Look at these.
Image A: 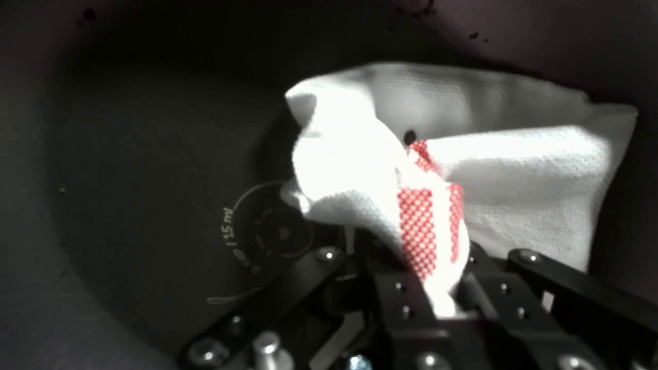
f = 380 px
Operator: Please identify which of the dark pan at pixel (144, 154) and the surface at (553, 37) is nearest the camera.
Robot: surface at (553, 37)
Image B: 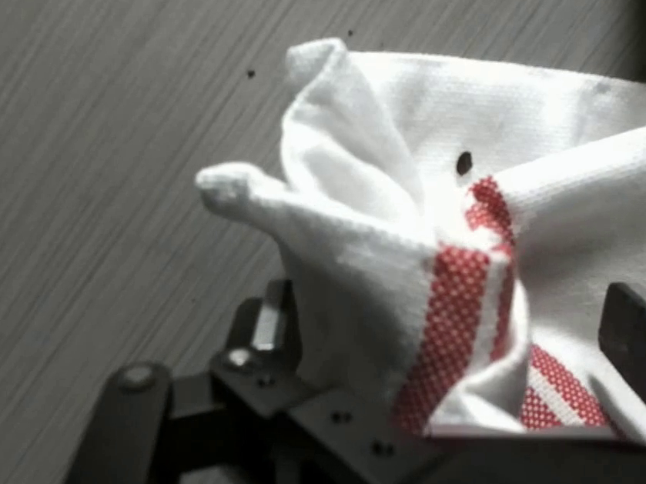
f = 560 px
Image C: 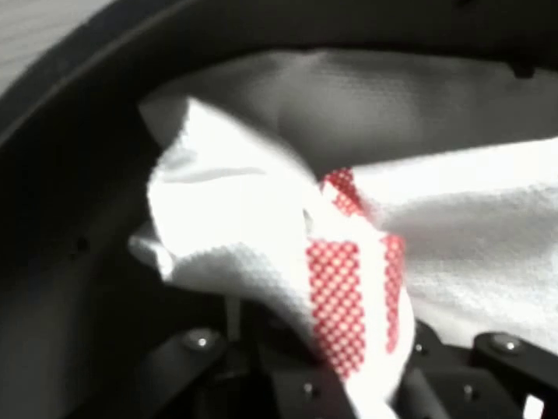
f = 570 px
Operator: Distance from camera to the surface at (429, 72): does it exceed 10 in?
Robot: no
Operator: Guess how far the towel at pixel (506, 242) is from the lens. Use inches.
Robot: 6.0
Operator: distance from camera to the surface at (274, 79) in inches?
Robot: 5.9
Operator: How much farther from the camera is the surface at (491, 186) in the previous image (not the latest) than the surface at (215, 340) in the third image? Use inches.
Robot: 1.7
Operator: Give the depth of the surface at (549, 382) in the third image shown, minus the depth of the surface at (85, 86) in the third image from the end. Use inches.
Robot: -1.8
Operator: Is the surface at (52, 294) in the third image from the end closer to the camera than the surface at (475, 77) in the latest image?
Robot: no
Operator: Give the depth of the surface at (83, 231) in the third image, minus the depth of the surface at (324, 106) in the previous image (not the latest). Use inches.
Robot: 1.0
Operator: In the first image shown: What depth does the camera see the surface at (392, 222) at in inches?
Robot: 4.5
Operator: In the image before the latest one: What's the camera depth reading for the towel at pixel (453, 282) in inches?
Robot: 5.1
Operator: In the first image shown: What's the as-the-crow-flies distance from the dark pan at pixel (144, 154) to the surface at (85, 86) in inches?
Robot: 1.4
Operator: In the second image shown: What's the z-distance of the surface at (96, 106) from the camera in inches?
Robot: 6.4
